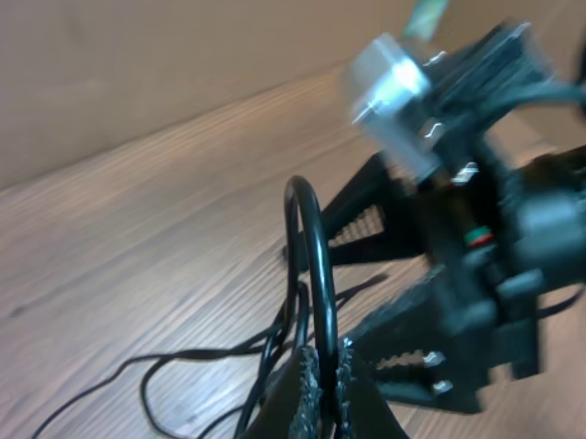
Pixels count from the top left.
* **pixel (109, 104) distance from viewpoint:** 57.1 centimeters
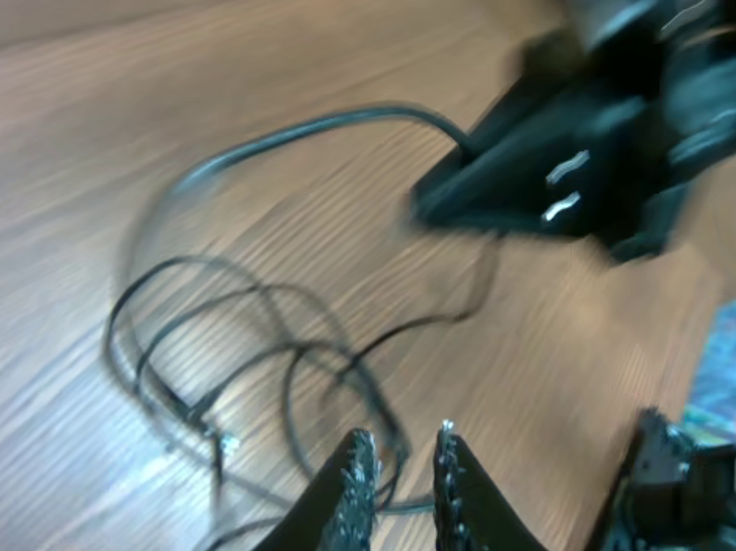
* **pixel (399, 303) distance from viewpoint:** 55.1 centimeters
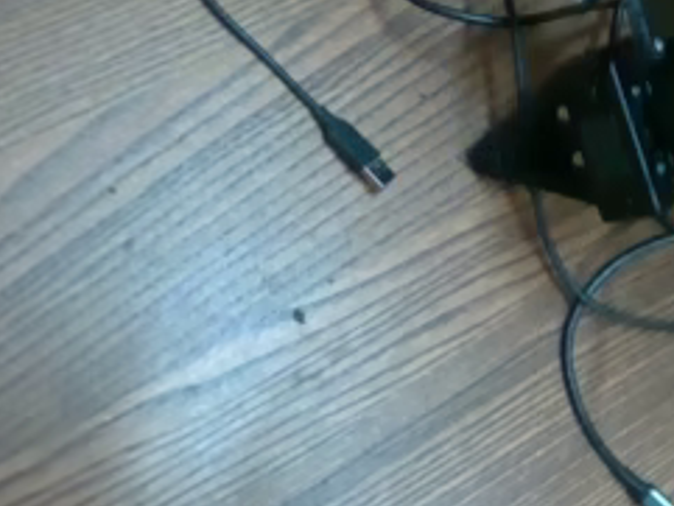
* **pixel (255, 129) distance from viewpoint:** 42.8 centimeters
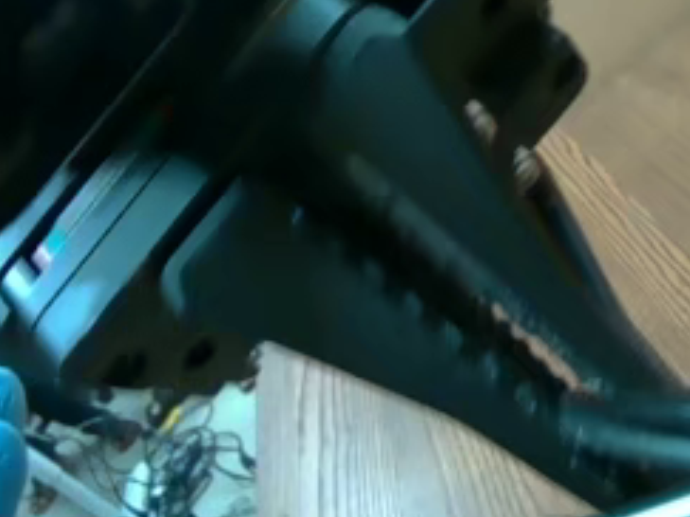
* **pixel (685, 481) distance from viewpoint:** 9.9 centimeters
